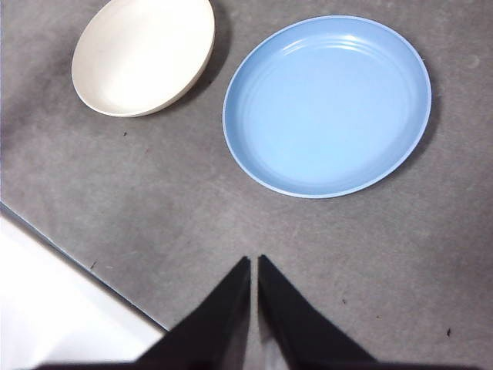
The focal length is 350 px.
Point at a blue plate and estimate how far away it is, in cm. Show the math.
Position in the image: (327, 102)
Edges: (223, 107), (430, 107)
Apparent size = 430 - 223 = 207 px
Actual size ≈ 19.7 cm
Depth = focal length · actual size / apparent size = 350 · 19.7 / 207 = 33.3 cm
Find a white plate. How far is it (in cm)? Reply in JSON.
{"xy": [142, 50], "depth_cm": 45.6}
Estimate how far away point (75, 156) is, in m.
0.439
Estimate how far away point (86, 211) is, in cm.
40.7
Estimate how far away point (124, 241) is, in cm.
38.0
